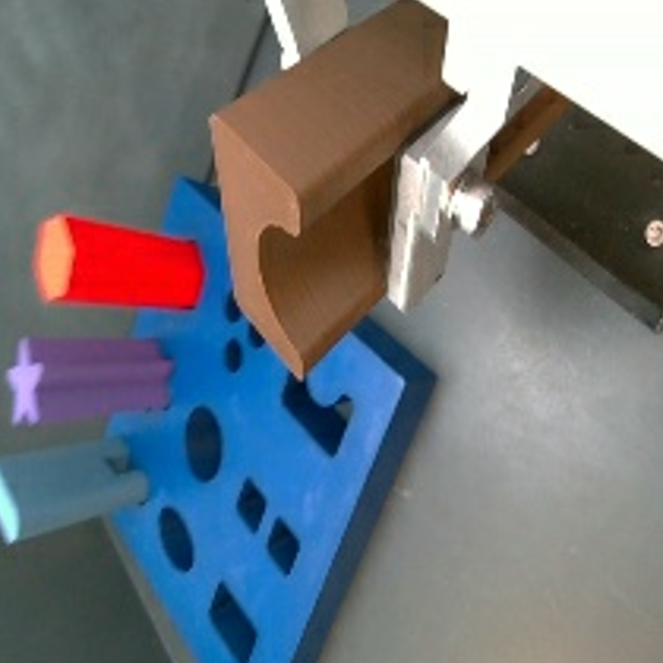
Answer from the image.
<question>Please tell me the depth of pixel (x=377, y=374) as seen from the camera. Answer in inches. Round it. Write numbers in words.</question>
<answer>eleven inches</answer>
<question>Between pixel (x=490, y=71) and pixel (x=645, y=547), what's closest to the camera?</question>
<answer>pixel (x=490, y=71)</answer>
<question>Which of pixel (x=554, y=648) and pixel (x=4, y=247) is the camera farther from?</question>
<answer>pixel (x=4, y=247)</answer>
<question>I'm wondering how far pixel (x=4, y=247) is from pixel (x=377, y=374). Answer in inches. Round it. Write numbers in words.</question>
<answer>fourteen inches</answer>
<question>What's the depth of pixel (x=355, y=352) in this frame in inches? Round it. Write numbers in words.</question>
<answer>twelve inches</answer>
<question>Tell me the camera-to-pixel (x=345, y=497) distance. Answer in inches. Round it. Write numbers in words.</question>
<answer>twelve inches</answer>
